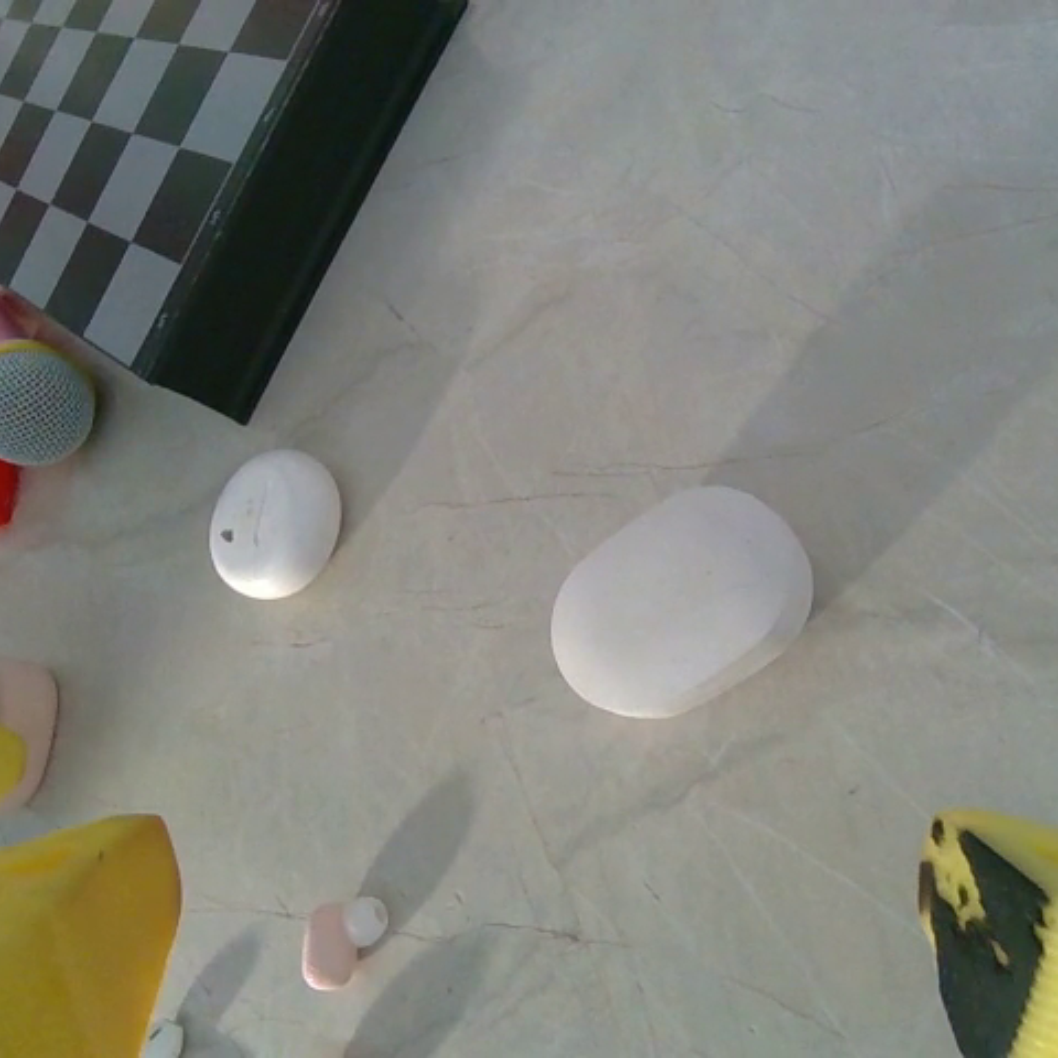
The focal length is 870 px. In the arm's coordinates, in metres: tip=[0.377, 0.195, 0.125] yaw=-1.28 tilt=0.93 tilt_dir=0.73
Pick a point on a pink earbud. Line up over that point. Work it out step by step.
Pink earbud: at (342, 944)
Going straight down, the gripper lands at: (808, 852)
Gap right in the picture ≈ -0.124 m
Gap up in the picture ≈ -0.022 m
Picture right, in the arm's axes = (cos(yaw), sin(yaw)) = (cos(-1.28), sin(-1.28)) = (0.287, -0.958)
Picture up, in the arm's axes = (-sin(yaw), cos(yaw)) = (0.958, 0.287)
Move = gap right × picture right + gap up × picture up = -0.124 × (0.287, -0.958) + (-0.022) × (0.958, 0.287) = (-0.057, 0.112) m
Target = tip + move = (0.377, 0.195) + (-0.057, 0.112) = (0.320, 0.307) m
Length of the move = √((-0.057)² + 0.112²) = 0.126 m
Already lined up (within 0.02 m)? 0.126 ≥ 0.02, so no
